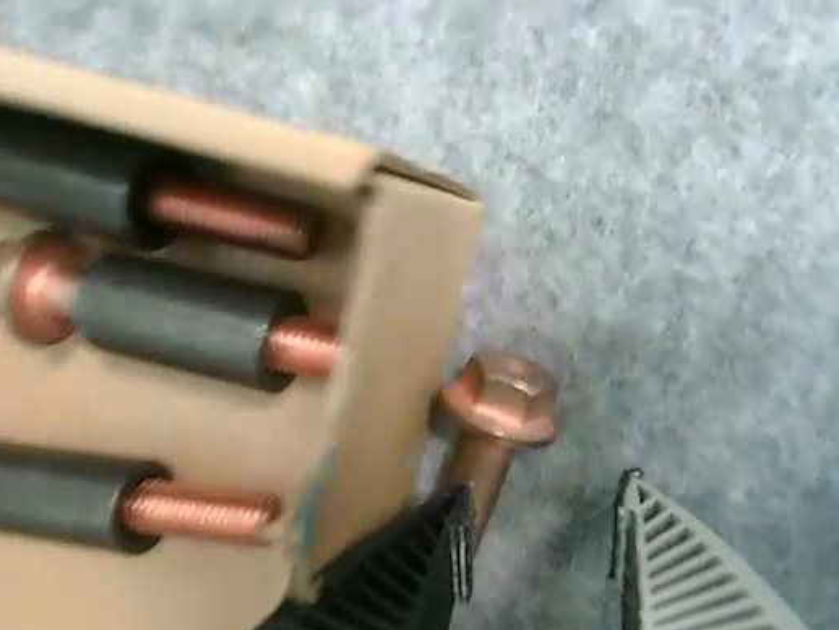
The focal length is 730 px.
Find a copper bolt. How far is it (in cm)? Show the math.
Location: (502, 401)
Edges: (445, 486), (535, 364)
Size in the image = √((535 − 445)² + (486 − 364)²) = 152 px
Physical size ≈ 2.6 cm
Distance = focal length × physical size ÷ size in the image = 730 × 2.6 ÷ 152 = 12.5 cm
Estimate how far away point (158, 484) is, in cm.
13.8
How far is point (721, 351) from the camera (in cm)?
12.3
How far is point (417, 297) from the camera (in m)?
0.10
